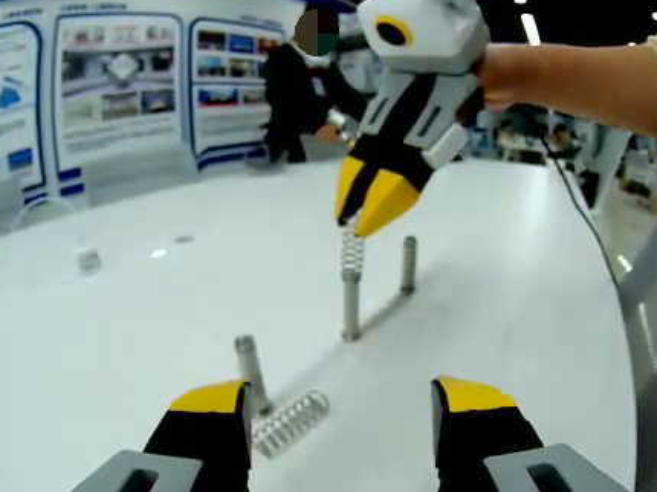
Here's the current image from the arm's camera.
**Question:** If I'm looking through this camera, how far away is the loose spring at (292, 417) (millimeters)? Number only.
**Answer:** 173

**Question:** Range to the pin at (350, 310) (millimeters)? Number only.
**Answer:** 247

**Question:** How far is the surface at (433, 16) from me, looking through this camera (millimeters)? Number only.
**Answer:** 150

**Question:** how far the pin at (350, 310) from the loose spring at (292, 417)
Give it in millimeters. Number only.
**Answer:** 98

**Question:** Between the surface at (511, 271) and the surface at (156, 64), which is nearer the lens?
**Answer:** surface at (511, 271)

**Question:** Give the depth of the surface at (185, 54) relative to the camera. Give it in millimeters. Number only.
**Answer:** 1886

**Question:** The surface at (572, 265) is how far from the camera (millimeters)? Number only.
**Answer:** 350

